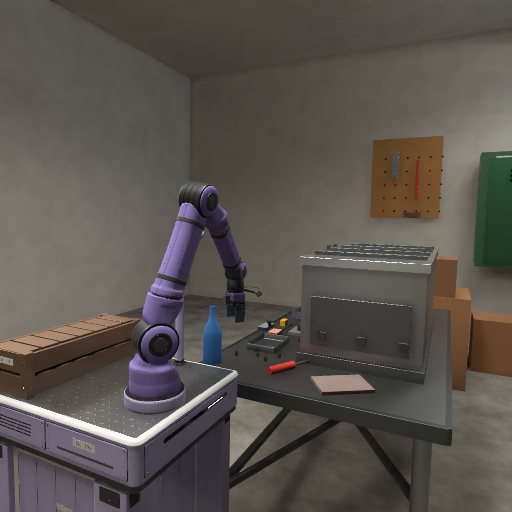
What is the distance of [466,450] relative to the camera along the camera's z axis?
2726mm

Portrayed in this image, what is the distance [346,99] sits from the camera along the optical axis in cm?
649.2

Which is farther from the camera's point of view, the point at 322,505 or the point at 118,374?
the point at 322,505

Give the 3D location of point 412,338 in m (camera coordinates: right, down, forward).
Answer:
(0.669, 0.353, 1.722)

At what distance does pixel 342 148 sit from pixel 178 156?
9.915 ft

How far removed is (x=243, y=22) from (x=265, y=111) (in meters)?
1.776

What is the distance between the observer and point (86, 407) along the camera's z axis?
1.227 metres

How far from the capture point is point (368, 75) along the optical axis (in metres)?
6.319

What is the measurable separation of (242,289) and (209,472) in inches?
28.56

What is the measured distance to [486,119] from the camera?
223.58 inches

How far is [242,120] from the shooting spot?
7.317m

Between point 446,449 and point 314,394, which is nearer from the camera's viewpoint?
point 314,394

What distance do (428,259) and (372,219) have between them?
473.2 cm

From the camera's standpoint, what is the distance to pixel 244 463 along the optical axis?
7.092ft

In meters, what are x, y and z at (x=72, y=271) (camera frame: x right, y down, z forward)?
(-2.527, 0.213, 5.544)

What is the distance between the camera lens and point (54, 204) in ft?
17.171

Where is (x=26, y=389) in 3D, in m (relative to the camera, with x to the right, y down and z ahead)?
(-0.719, 0.418, 1.260)

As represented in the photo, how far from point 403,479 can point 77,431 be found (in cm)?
131.9

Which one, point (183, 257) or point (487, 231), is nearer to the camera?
point (183, 257)

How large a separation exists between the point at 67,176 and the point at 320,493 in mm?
4881

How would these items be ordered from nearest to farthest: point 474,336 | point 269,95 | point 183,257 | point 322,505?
point 183,257 < point 322,505 < point 474,336 < point 269,95

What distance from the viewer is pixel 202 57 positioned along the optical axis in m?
6.704

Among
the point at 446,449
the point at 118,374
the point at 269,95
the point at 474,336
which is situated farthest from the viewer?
the point at 269,95
